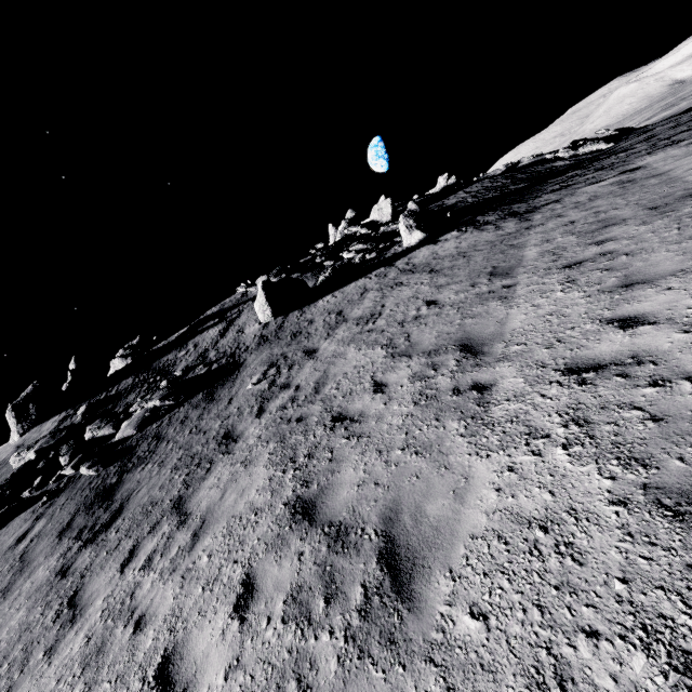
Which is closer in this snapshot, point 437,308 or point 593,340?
point 593,340

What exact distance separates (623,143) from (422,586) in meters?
34.1

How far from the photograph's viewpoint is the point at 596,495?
276 centimetres

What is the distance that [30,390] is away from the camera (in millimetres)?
19359

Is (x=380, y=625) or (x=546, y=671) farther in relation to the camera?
(x=380, y=625)

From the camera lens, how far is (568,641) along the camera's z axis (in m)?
2.12

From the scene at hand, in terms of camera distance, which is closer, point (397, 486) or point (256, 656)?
point (256, 656)

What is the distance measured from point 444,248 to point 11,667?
17.6 m

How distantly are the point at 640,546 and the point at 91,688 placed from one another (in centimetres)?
610

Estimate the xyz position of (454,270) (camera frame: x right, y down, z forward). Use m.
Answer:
(3.71, -2.56, 11.80)

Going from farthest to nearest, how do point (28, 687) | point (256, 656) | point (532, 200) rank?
point (532, 200), point (28, 687), point (256, 656)

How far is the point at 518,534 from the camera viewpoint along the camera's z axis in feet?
9.52

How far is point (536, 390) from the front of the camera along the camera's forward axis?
171 inches

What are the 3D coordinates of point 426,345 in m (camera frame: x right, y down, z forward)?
(1.77, -0.01, 7.62)

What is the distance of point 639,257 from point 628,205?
4.24 metres

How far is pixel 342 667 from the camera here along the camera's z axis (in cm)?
279

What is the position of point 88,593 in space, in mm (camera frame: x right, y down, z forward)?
(-4693, 4496, 6297)

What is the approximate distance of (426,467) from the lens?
14.1 feet

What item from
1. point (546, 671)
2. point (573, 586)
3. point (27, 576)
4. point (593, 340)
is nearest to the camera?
point (546, 671)

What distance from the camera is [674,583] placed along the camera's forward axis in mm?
2037

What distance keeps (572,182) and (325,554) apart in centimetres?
1999

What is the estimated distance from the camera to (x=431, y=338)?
779 cm

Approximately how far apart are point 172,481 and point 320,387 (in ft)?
14.1
